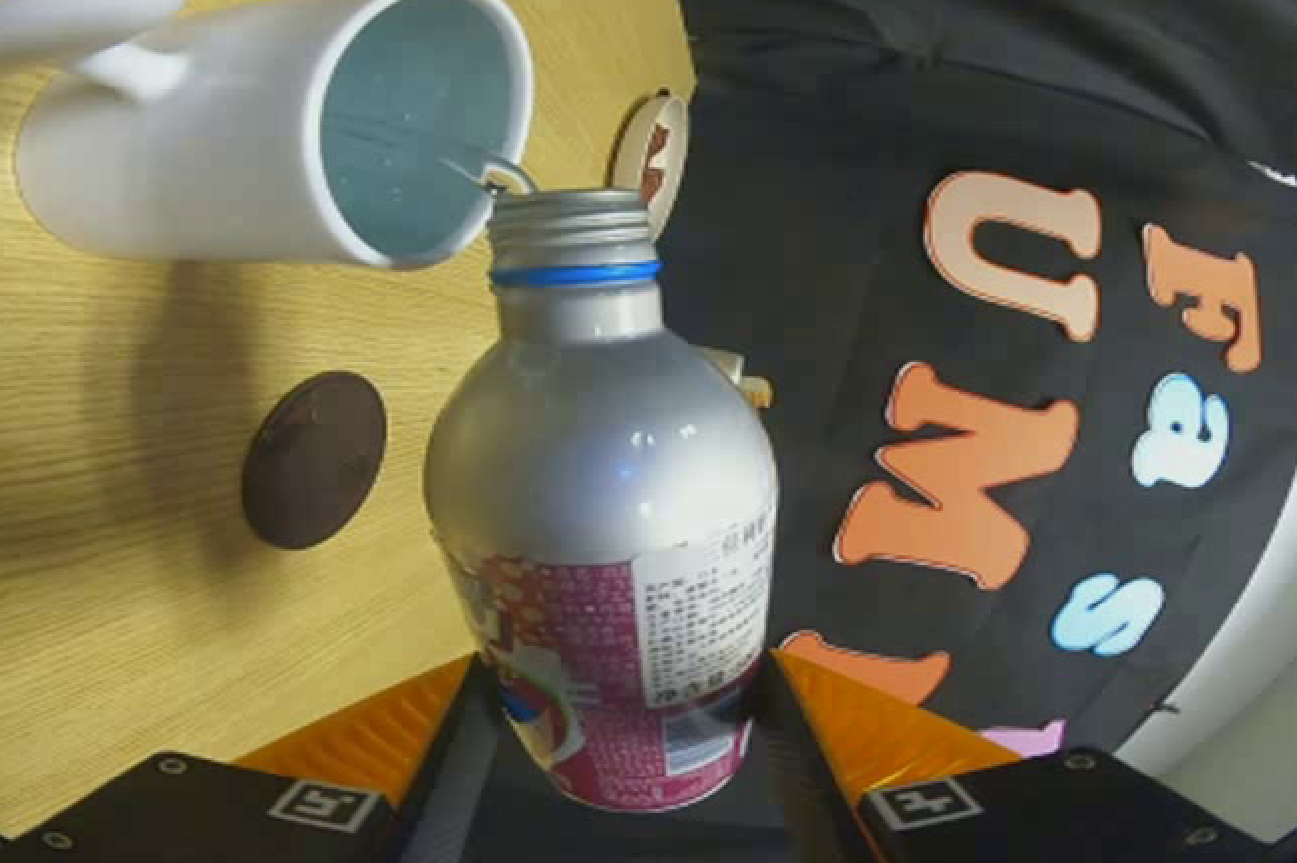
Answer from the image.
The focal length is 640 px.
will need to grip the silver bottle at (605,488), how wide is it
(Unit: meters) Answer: approx. 0.06 meters
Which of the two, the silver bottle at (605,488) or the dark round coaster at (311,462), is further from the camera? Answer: the dark round coaster
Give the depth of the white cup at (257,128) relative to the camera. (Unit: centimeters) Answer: approx. 9 centimeters
